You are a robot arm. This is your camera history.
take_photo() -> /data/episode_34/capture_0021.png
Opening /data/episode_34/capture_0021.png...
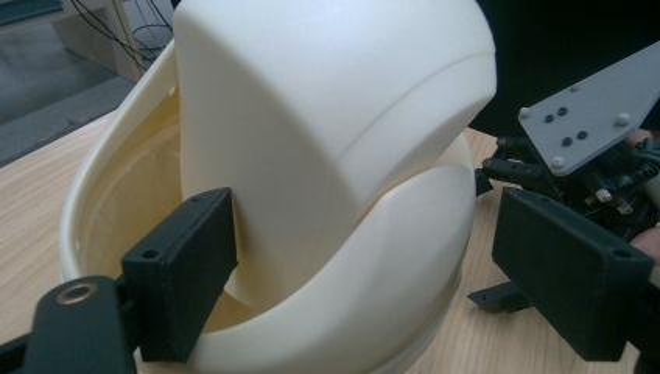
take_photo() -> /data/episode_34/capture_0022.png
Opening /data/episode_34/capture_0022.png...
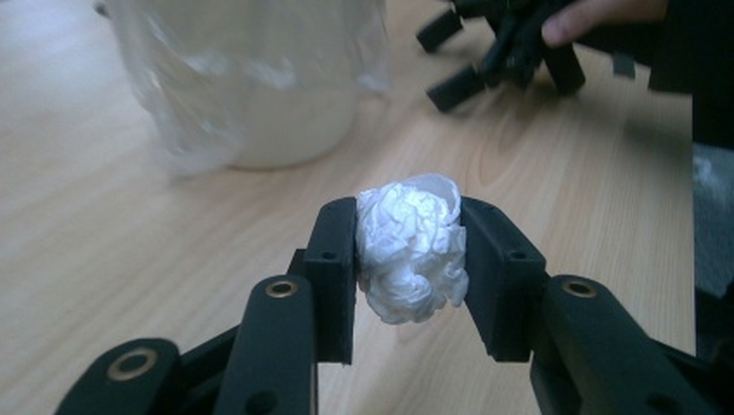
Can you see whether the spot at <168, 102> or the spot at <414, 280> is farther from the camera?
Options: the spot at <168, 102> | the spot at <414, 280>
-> the spot at <168, 102>
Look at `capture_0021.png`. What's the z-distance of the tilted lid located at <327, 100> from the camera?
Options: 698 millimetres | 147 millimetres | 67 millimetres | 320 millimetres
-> 67 millimetres
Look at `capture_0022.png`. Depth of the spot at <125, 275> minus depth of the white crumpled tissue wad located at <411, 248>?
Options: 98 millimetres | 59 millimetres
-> 98 millimetres
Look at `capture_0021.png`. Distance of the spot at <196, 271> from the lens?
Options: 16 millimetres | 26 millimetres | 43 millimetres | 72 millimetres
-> 72 millimetres
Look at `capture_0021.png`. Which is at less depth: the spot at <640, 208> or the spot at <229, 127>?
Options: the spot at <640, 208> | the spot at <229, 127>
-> the spot at <229, 127>
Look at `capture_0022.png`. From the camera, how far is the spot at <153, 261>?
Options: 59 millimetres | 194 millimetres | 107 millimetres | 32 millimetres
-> 194 millimetres
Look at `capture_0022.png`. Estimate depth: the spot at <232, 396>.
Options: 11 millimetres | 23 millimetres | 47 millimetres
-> 47 millimetres
